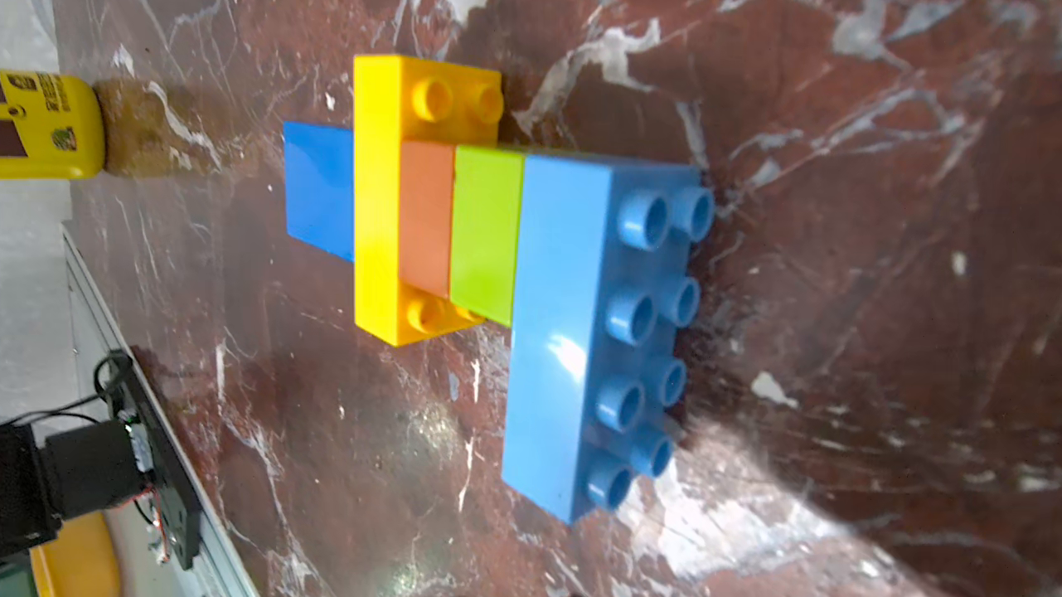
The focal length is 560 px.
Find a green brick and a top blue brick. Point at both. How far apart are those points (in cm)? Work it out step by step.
Green brick: at (487, 191), depth ≈ 11.0 cm
Top blue brick: at (614, 219), depth ≈ 9.3 cm
Offset in the image plane ≈ 2.3 cm
Depth offset = 11.0 - 9.3 = 1.7 cm
Total distance = sqrt(offset in the image plane^2 + depth offset^2) = sqrt(2.3^2 + 1.7^2) = 2.9 cm
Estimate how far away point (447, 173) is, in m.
0.117
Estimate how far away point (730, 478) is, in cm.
11.7
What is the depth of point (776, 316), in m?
0.106
